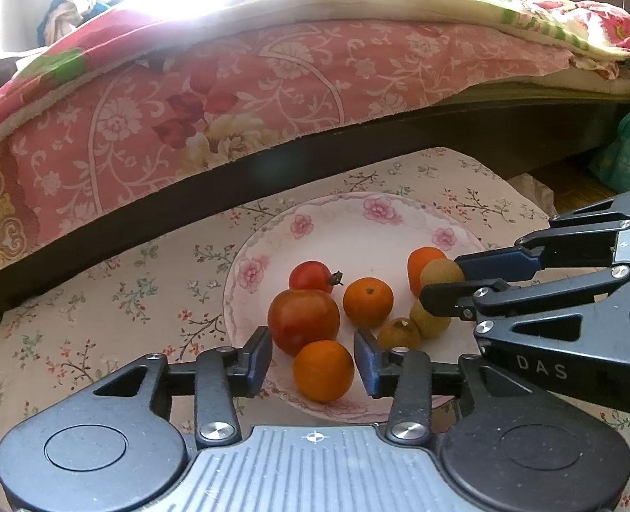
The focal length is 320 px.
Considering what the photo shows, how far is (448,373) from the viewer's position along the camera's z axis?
9.3cm

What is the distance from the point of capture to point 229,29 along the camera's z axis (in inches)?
9.04

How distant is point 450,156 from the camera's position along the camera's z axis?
0.355 meters

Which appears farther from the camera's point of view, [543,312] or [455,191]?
[455,191]

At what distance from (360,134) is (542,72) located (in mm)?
366

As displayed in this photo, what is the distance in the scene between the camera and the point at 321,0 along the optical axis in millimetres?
247

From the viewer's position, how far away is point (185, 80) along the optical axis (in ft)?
0.778

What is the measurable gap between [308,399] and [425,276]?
95mm

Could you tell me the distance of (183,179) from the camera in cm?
26.9

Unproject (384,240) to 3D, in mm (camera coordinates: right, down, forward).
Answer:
(55, -12, 256)

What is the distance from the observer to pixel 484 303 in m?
0.117

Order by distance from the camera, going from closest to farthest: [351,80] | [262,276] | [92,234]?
[262,276] → [92,234] → [351,80]

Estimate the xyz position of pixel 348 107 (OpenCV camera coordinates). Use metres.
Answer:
(0.034, -0.149, 0.302)

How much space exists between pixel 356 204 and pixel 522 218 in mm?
173

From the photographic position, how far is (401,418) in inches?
2.40

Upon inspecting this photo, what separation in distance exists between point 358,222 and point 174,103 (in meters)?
0.191

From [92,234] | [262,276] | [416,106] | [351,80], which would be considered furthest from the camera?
[416,106]

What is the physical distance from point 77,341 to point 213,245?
0.502 feet

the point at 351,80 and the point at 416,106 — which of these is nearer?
the point at 351,80

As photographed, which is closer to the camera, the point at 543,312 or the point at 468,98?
the point at 543,312

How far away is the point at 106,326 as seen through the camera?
0.739 feet

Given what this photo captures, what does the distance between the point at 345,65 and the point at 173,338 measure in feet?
0.957

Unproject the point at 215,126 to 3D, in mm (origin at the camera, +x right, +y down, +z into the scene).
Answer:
(-88, -115, 262)
